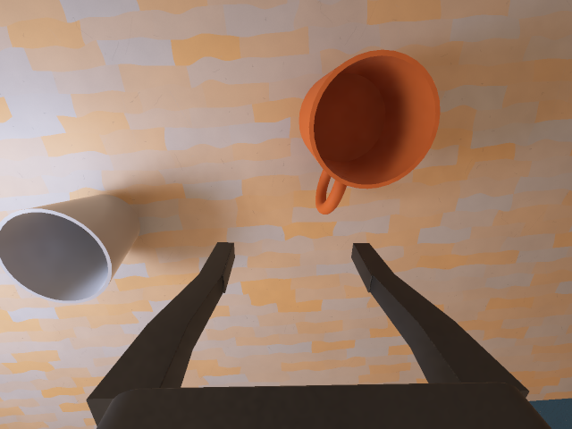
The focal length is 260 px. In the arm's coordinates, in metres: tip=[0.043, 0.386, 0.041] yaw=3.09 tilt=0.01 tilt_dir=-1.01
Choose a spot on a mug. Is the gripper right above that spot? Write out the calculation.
Mug: at (369, 122)
Going straight down, the gripper lands at: (286, 183)
Offset right in the picture ≈ 0.077 m
Offset up in the picture ≈ 0.061 m
Picture right, in the arm's axes = (cos(yaw), sin(yaw)) = (cos(3.09), sin(3.09)) = (-0.999, 0.052)
Picture up, in the arm's axes = (-sin(yaw), cos(yaw)) = (-0.052, -0.999)
Move = offset right · picture right + offset up · picture up = 0.077 · (-0.999, 0.052) + 0.061 · (-0.052, -0.999) = (-0.080, -0.057) m
New position = tip + move = (0.043, 0.386) + (-0.080, -0.057) = (-0.037, 0.329) m
Distance to move = √((-0.080)² + (-0.057)²) = 0.098 m
Lined up (within 0.02 m)? 0.098 ≥ 0.02, so no
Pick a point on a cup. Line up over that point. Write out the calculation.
Cup: at (66, 248)
Going straight down, the gripper lands at: (286, 183)
Offset right in the picture ≈ -0.219 m
Offset up in the picture ≈ -0.062 m
Picture right, in the arm's axes = (cos(yaw), sin(yaw)) = (cos(3.09), sin(3.09)) = (-0.999, 0.052)
Picture up, in the arm's axes = (-sin(yaw), cos(yaw)) = (-0.052, -0.999)
Move = offset right · picture right + offset up · picture up = -0.219 · (-0.999, 0.052) + (-0.062) · (-0.052, -0.999) = (0.222, 0.051) m
New position = tip + move = (0.043, 0.386) + (0.222, 0.051) = (0.265, 0.437) m
Distance to move = √(0.222² + 0.051²) = 0.228 m
Already lined up (within 0.02 m)? 0.228 ≥ 0.02, so no
